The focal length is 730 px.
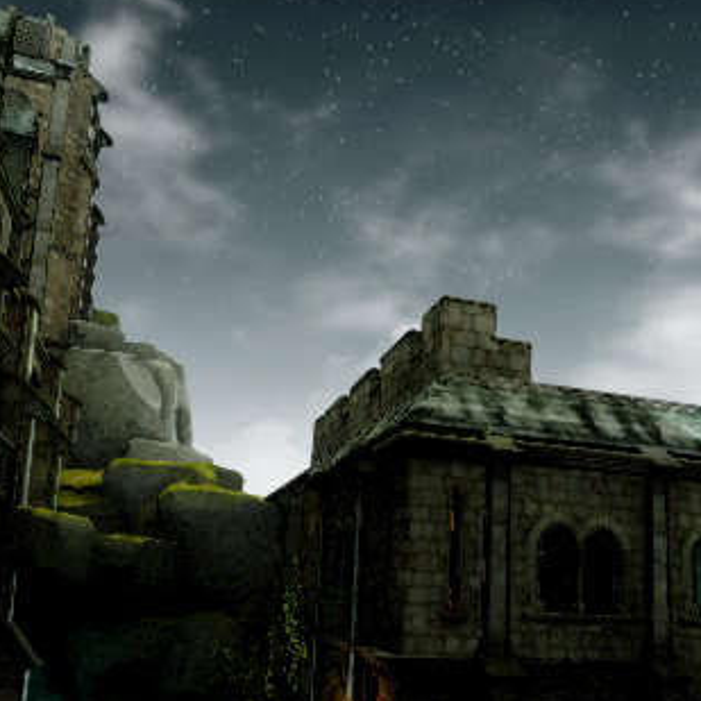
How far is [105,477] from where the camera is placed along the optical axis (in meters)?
27.5

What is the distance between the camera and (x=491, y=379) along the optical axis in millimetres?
16469

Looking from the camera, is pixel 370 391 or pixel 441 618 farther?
pixel 370 391

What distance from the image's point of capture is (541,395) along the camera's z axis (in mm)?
16395

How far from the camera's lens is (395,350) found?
66.0 ft

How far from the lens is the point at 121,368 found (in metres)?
34.8

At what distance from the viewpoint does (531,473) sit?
14514mm

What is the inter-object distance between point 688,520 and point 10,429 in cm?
1705

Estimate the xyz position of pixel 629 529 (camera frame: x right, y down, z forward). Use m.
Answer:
(5.98, 3.88, 14.70)

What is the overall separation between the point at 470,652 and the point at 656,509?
517 cm

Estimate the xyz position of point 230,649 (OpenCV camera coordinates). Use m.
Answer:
(-3.95, 9.98, 22.86)

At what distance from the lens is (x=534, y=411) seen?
15847 mm

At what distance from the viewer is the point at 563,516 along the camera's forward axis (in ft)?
47.3

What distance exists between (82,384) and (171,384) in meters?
6.56

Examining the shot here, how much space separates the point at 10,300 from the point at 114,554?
7.86 metres

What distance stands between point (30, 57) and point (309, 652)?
1343 inches

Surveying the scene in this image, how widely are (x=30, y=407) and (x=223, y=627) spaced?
30.6 ft

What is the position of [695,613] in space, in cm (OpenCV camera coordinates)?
(746, 571, 1448)

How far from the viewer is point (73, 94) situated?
40.6 metres
